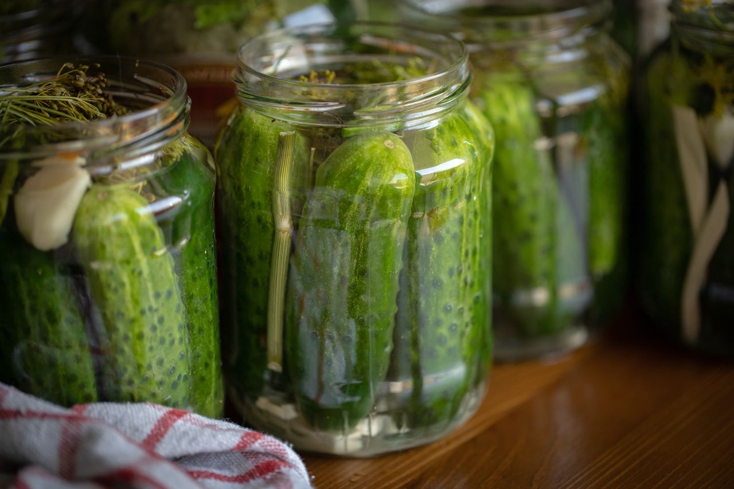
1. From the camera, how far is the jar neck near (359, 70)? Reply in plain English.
From where the picture was taken, the jar neck near (359, 70) is about 0.490m away.
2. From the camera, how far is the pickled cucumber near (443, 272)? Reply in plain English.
From where the picture was taken, the pickled cucumber near (443, 272) is about 0.456m away.
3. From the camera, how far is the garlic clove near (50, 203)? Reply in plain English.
From where the picture was taken, the garlic clove near (50, 203) is about 0.398m away.
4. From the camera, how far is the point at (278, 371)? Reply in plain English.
From where the picture was taken, the point at (278, 371) is about 0.466m away.
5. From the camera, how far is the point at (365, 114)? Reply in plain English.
From where the picture was taken, the point at (365, 114) is about 0.435m away.
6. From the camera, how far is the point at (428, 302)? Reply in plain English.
From where the picture was taken, the point at (428, 302) is about 0.457m away.
